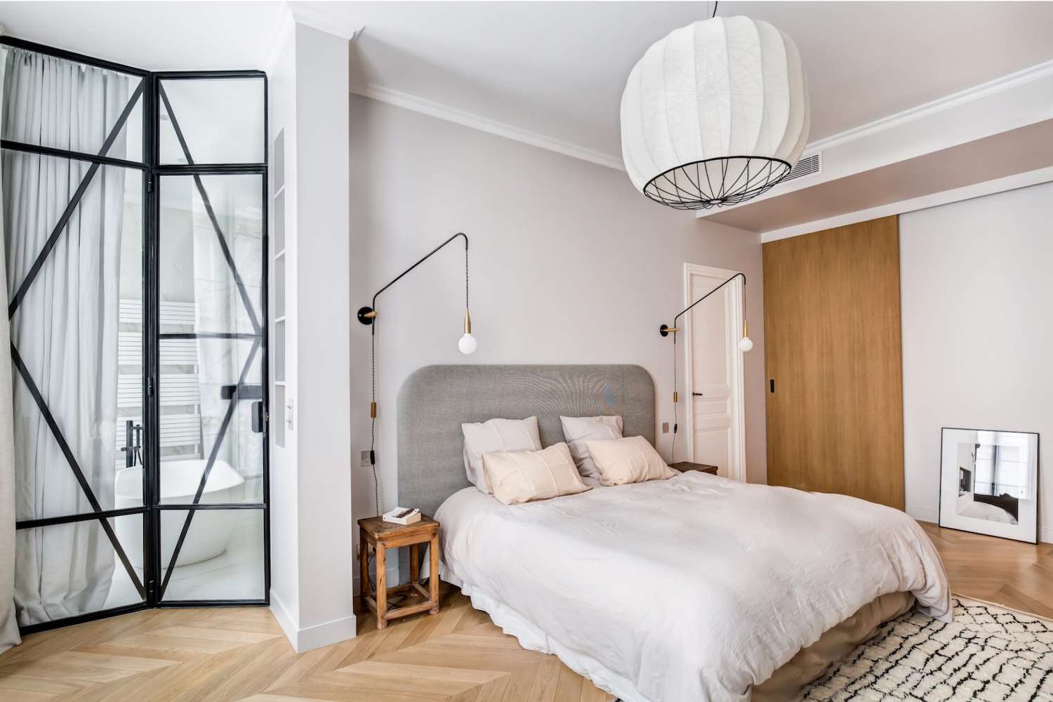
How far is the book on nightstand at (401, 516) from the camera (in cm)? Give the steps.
Edge pixels: (382, 515), (421, 519)
Real size ≈ 19.3 cm
Size in the image = √((421 - 382)² + (519 - 515)²) = 39 px
Focal length ≈ 590 px
Distance = focal length · real size / size in the image = 590 · 19.3 / 39 = 292.0 cm
